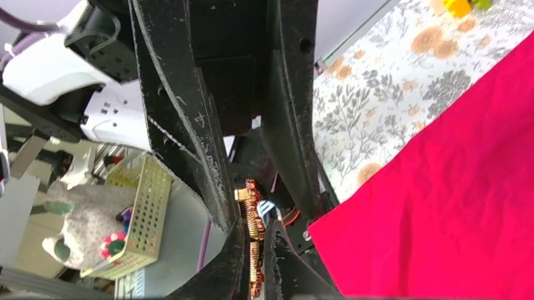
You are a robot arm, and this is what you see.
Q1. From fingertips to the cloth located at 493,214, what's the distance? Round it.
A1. 0.34 metres.

